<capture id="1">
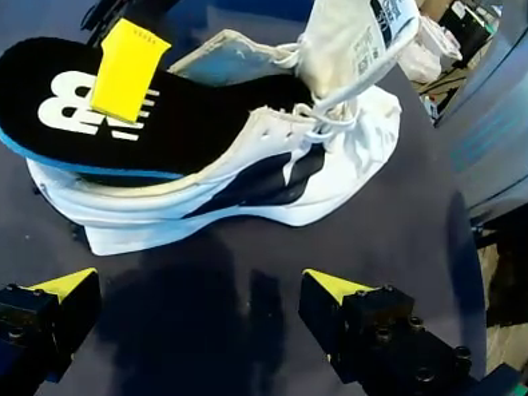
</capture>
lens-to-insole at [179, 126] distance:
122 mm.
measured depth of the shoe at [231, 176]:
135 mm.
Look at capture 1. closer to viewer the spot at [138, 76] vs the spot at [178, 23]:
The spot at [138, 76].
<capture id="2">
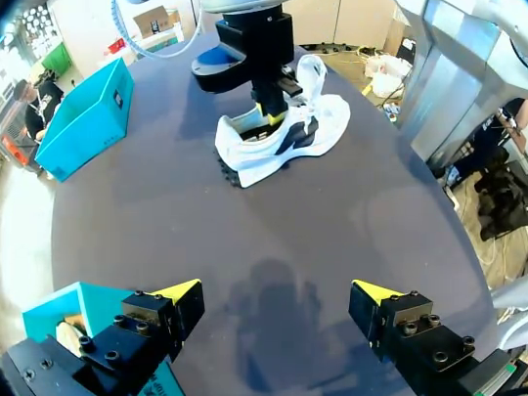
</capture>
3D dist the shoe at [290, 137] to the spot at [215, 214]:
176 mm.
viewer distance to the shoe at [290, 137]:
320 mm.
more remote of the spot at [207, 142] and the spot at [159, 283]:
The spot at [207, 142].
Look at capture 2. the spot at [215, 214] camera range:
342 mm.
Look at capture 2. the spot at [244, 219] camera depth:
335 mm.
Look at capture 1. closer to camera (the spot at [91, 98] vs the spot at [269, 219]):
The spot at [91, 98].
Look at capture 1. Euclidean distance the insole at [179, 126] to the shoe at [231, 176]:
34 mm.
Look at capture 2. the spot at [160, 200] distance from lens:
361 mm.
